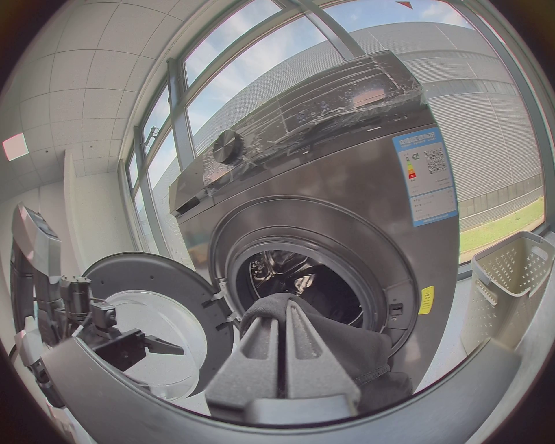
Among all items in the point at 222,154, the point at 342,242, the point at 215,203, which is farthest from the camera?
the point at 215,203

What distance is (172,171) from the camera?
1.49 meters

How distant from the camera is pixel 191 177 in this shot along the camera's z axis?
0.30 metres

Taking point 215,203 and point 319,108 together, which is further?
point 215,203

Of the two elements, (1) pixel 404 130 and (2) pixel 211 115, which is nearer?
(1) pixel 404 130

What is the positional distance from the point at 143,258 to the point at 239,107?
3.718ft

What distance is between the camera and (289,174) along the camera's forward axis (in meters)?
0.20

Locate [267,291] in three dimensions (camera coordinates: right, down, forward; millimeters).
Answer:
(-39, 260, 524)

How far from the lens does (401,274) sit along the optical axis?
0.16 metres

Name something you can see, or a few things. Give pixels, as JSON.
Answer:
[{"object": "laundry basket", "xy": [509, 289]}]

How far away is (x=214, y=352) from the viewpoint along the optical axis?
30.0 centimetres

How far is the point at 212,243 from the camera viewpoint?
0.32 m

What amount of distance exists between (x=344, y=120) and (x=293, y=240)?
0.18 m

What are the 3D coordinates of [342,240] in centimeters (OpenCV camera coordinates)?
(9.0, 2.6, 19.7)

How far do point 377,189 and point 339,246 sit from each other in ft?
0.31

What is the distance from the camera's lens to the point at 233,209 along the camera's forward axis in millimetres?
265

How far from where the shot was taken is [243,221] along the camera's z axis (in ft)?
0.88

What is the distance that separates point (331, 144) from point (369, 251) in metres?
0.15
